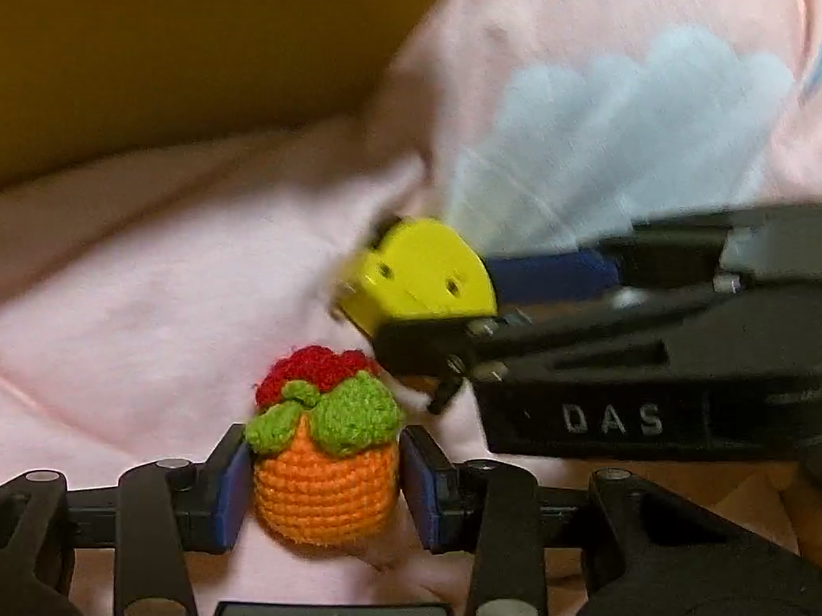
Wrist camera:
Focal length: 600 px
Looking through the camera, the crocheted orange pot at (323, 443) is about 12.9 cm away.
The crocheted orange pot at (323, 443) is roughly 3.4 cm across.
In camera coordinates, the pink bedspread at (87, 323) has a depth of 15.3 cm.
